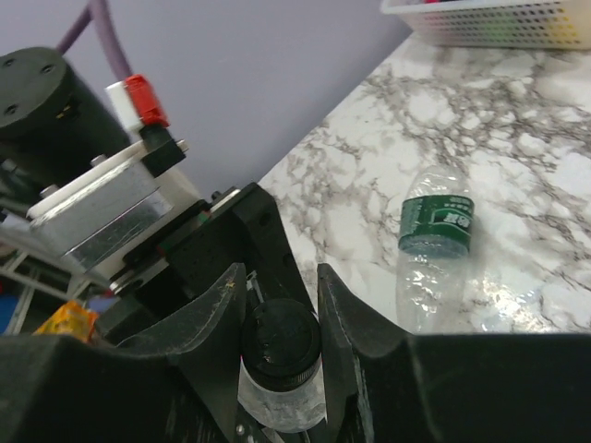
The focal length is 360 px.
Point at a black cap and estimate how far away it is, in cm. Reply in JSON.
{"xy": [280, 331], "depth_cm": 12.5}
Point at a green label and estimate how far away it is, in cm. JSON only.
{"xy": [444, 216], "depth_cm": 36.9}
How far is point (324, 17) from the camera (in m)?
0.656
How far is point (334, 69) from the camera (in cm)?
71.3
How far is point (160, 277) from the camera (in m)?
0.192
